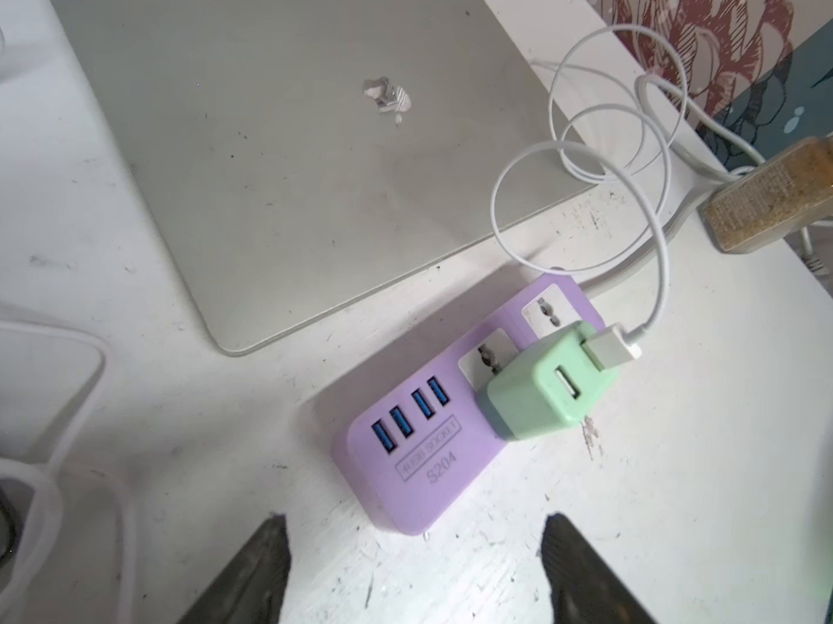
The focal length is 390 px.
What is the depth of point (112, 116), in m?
0.186
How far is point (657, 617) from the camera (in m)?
0.205
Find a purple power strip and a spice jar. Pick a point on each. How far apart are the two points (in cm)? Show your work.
Purple power strip: pixel (407, 467), depth ≈ 15.7 cm
Spice jar: pixel (819, 175), depth ≈ 28.6 cm
Offset across the image ≈ 33.6 cm
Depth offset = 28.6 - 15.7 = 12.9 cm
Straight-line distance = sqrt(offset across the image^2 + depth offset^2) = sqrt(33.6^2 + 12.9^2) = 36.0 cm
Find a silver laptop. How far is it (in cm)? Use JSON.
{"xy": [305, 199], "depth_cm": 20.6}
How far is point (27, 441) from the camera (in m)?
0.141
